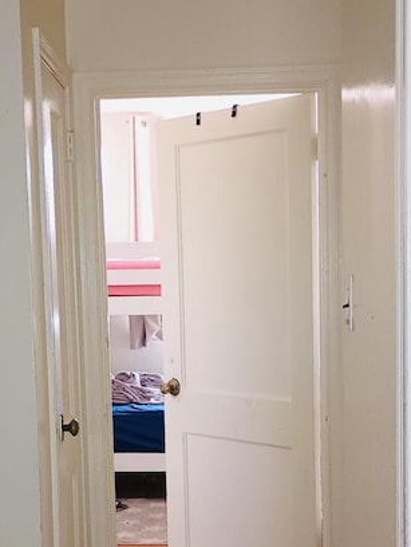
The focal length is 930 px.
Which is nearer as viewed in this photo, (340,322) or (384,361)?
(384,361)

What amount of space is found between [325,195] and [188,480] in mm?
1320

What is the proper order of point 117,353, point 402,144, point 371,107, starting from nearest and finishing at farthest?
point 402,144 → point 371,107 → point 117,353

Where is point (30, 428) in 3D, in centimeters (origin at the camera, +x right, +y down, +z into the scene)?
(-48, 42, 250)

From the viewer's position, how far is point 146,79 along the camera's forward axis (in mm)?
3245

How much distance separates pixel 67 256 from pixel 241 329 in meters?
0.81

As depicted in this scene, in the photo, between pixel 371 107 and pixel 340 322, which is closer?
pixel 371 107

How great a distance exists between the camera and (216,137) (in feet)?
12.0

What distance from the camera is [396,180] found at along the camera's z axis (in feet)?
4.91

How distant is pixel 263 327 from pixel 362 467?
155 centimetres

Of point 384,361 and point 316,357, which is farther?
point 316,357

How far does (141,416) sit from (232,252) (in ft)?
7.79

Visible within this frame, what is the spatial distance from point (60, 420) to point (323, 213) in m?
1.17

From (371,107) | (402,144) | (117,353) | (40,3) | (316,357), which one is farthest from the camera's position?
(117,353)

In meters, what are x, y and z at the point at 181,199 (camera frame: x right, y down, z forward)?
(-0.10, -0.29, 3.78)

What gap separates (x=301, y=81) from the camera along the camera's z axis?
327 cm

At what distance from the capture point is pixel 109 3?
3254 millimetres

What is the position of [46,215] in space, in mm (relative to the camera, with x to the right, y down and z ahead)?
(-461, -167, 2705)

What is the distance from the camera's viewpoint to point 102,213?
130 inches

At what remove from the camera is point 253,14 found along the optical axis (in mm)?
3253

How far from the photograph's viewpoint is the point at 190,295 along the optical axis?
3.74 metres

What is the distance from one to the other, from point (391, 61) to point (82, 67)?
1.86 metres

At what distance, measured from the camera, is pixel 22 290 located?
8.21ft
